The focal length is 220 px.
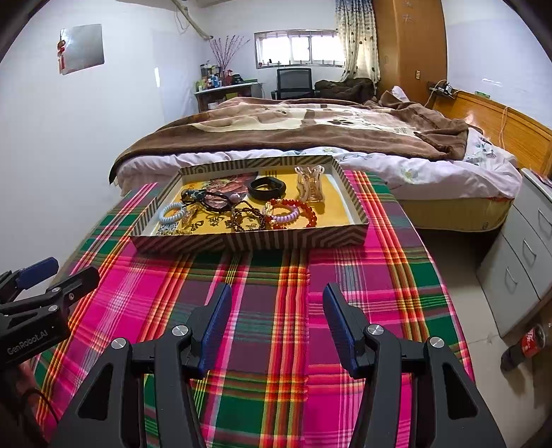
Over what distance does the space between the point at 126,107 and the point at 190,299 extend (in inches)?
71.84

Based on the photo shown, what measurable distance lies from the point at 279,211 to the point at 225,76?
9.172 ft

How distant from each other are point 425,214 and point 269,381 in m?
0.753

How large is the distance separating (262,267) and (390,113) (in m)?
1.696

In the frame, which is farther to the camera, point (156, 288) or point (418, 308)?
point (156, 288)

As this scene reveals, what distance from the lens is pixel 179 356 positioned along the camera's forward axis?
0.194ft

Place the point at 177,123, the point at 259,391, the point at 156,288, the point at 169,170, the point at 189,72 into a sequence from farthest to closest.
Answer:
the point at 189,72 > the point at 177,123 > the point at 169,170 > the point at 156,288 > the point at 259,391

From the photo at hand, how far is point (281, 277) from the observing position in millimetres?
235

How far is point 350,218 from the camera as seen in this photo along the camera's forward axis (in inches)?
12.11

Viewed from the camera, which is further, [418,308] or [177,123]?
[177,123]

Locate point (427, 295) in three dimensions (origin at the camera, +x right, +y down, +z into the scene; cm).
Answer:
(17.1, 7.9, 19.1)

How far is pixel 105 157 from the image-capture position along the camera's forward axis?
3.793ft

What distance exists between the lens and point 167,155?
739 millimetres

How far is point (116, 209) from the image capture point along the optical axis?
397mm

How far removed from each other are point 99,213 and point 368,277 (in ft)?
5.405

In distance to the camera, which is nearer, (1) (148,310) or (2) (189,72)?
(1) (148,310)

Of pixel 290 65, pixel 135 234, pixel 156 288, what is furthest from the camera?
pixel 290 65

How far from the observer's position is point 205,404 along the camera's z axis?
128 millimetres

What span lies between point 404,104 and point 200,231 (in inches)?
76.30

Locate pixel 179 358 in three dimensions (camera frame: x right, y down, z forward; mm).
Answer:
(-33, 45, 57)

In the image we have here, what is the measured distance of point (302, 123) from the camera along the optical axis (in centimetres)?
98.9

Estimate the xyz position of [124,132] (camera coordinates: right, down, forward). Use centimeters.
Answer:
(-118.6, -73.9, 129.7)

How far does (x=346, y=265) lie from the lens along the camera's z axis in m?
0.241
